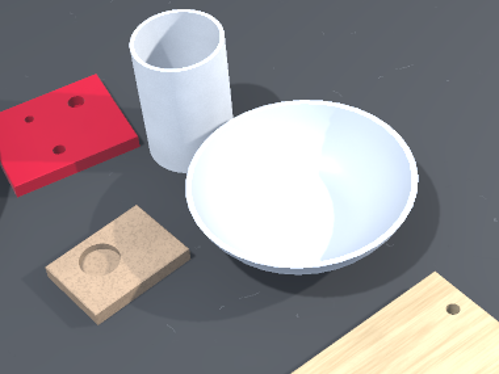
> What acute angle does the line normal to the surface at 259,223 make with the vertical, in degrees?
Approximately 0°
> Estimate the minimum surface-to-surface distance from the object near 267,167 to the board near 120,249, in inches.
Approximately 0.6 inches
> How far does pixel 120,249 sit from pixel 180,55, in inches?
Approximately 4.5 inches
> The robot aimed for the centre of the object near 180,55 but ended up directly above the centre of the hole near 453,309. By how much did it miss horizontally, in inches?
Approximately 7.2 inches
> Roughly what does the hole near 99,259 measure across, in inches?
Approximately 0.9 inches
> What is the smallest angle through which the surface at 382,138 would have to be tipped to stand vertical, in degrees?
Approximately 25°
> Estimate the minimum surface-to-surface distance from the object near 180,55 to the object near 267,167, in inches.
Approximately 0.2 inches
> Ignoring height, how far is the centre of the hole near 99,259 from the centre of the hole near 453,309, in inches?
Approximately 6.9 inches
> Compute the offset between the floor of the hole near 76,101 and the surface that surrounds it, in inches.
Approximately 0.3 inches
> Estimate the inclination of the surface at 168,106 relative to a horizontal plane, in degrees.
Approximately 90°
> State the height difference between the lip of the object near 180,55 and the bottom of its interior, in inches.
Approximately 2.5 inches
